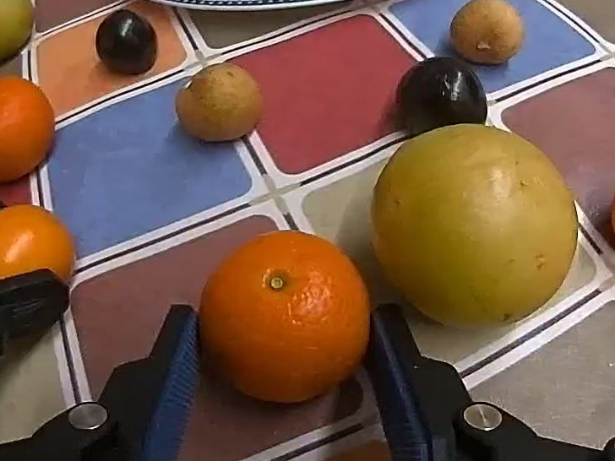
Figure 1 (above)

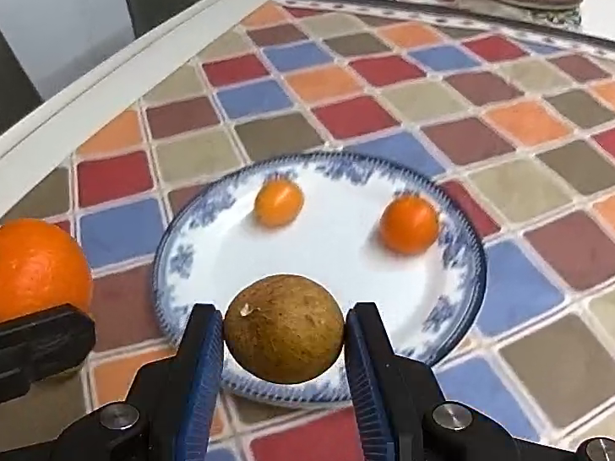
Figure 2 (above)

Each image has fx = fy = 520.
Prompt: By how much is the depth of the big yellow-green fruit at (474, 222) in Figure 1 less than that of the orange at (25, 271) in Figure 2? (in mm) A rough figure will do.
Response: 22 millimetres

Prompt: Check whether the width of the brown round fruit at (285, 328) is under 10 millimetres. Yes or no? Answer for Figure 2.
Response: no

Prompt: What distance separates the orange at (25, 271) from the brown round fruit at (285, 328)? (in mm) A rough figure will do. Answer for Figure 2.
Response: ~69 millimetres

